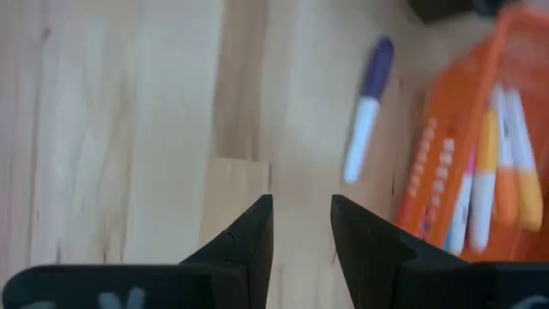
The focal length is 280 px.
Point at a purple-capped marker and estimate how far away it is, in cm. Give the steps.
Position in the image: (380, 63)
Edge pixels: (348, 182), (387, 37)
Span in pixels = √((387 − 348)² + (182 − 37)²) = 150 px
Physical span ≈ 8.9 cm
Depth = focal length × physical span / span in pixels = 280 × 8.9 / 150 = 16.6 cm
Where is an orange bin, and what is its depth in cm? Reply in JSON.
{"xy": [508, 60], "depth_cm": 14.8}
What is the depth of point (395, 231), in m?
0.073
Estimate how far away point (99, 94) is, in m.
0.160
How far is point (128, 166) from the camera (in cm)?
16.4
